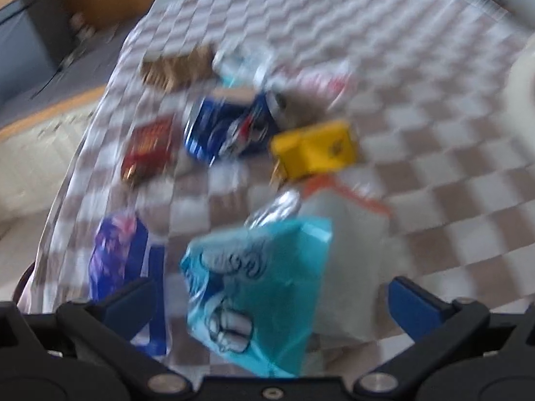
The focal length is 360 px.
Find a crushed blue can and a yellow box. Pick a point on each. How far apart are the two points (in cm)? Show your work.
Crushed blue can: at (223, 129), depth ≈ 33.4 cm
Yellow box: at (320, 149), depth ≈ 23.3 cm
Difference across the image ≈ 8.4 cm
Depth difference = 33.4 - 23.3 = 10.1 cm
Straight-line distance = √(difference across the image² + depth difference²) = √(8.4² + 10.1²) = 13.1 cm
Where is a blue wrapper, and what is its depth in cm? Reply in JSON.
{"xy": [253, 282], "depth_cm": 19.8}
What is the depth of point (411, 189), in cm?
29.0
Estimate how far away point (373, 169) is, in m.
0.312
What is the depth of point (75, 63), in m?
1.236
